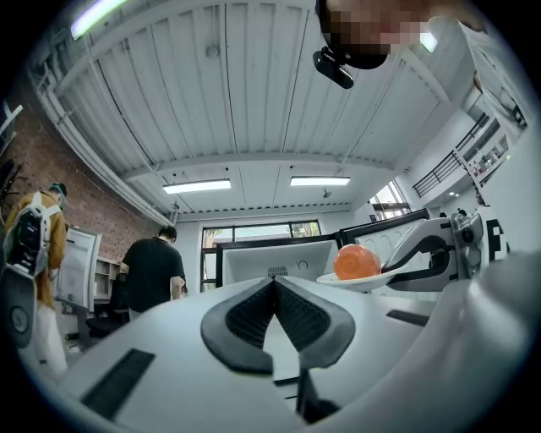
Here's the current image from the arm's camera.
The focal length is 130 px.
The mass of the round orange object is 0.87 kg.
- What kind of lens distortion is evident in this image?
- The image shows strong fisheye distortion, with curved lines and darkened corners.
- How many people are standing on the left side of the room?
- Two people
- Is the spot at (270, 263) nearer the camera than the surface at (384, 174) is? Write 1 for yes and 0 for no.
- 1
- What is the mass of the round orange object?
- 0.87 kg
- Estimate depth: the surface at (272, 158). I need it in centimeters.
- About 182 centimeters.
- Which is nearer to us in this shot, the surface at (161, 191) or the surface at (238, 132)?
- The surface at (238, 132).
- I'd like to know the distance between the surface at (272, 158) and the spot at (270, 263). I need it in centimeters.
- About 166 centimeters.
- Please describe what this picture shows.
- The picture shows a wide-angle view past a dark-tipped gripper into a workshop-like room, with a round orange object on a white plate and people in the background.
